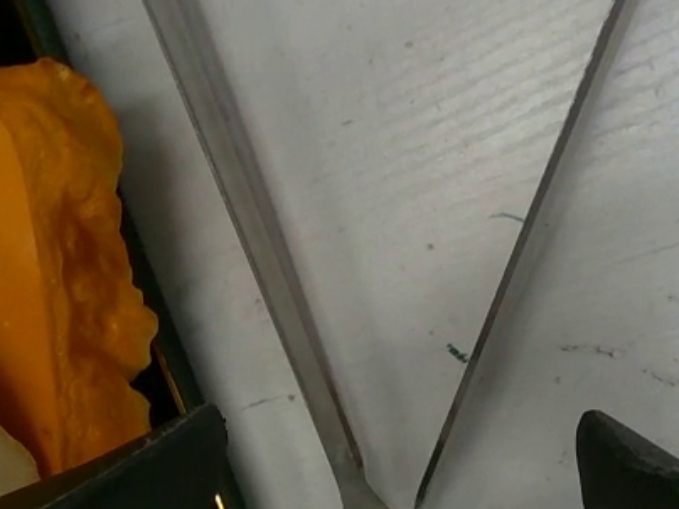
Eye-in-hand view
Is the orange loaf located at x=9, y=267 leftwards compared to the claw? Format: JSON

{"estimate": true}

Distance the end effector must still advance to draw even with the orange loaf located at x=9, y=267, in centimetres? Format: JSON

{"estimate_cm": 4}

